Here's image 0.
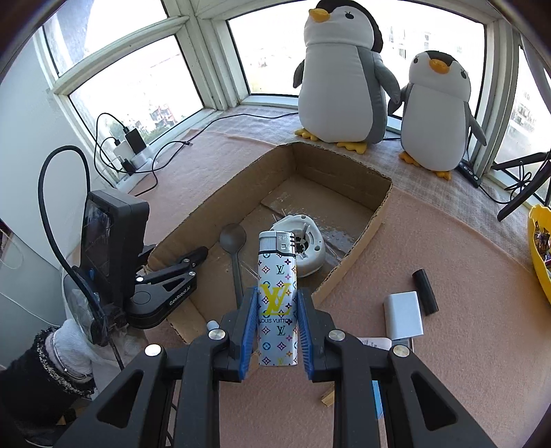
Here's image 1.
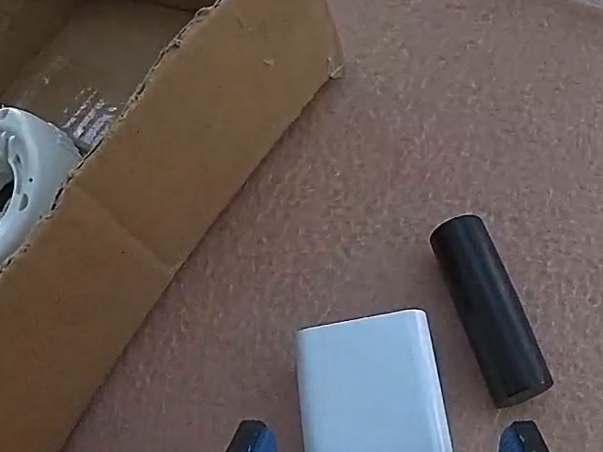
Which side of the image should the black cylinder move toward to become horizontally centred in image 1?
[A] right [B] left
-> [B] left
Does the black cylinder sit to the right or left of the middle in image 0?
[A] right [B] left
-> [A] right
